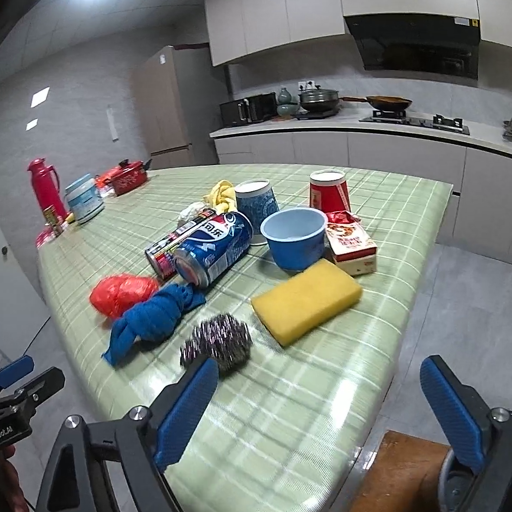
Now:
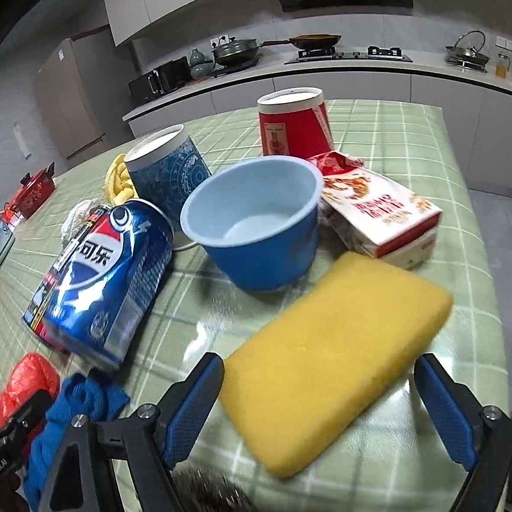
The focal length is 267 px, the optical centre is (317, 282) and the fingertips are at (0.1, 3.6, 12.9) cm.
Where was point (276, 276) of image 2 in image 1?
[296, 263]
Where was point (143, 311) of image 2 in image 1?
[227, 266]
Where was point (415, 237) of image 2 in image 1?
[359, 257]
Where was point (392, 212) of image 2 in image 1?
[353, 244]
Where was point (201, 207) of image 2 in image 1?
[270, 224]
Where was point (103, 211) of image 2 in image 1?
[213, 212]
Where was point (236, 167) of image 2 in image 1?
[292, 210]
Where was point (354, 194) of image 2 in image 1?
[343, 234]
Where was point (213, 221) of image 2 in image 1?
[274, 233]
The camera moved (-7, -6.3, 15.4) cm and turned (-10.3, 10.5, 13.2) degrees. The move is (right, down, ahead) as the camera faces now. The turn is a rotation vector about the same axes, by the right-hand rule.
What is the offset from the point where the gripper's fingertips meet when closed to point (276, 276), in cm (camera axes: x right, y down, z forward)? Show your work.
Match in image 1: (296, 263)
Lens distortion: small
With the camera's turn undone = (296, 263) rotated by (10.3, -10.5, -13.2) degrees = (235, 224)
Parallax in y = 224 - 276 = -52 px
Pixels from centre = 224 - 282 = -58 px
Depth = (focal length * move down - pixels from centre * move ahead) / parallax = (267 * (-6.3) - (-58) * 15.4) / (-52) = (-1682.1 - (-893.2)) / (-52) = -788.9 / (-52) = 15.2 cm
Right of the camera = (x - centre x) * depth / focal length = (276 - 317) * 15.2 / 267 = -2.3 cm
Down from the camera = (y - centre y) * depth / focal length = (276 - 282) * 15.2 / 267 = -0.3 cm
Offset = (right, down, depth) - fingertips = (-2.3, -0.3, 15.2) - (0.1, 3.6, 12.9) = (-2.4, -3.9, 2.3) cm
Between the fingers? no
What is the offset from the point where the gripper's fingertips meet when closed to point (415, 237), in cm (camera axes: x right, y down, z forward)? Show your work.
Match in image 1: (359, 257)
Lens distortion: small
With the camera's turn undone = (359, 257) rotated by (10.3, -10.5, -13.2) degrees = (298, 204)
Parallax in x = 298 - 415 = -117 px
Pixels from centre = 298 - 317 = -19 px
Depth = (focal length * move right - pixels from centre * move ahead) / parallax = (267 * (-7) - (-19) * 15.4) / (-117) = (-1869 - (-292.6)) / (-117) = -1576.4 / (-117) = 13.5 cm
Right of the camera ~ 5.3 cm
Down from the camera ~ -2.4 cm
Offset = (right, down, depth) - fingertips = (5.3, -2.4, 13.5) - (0.1, 3.6, 12.9) = (5.2, -6.0, 0.6) cm
Between the fingers? no
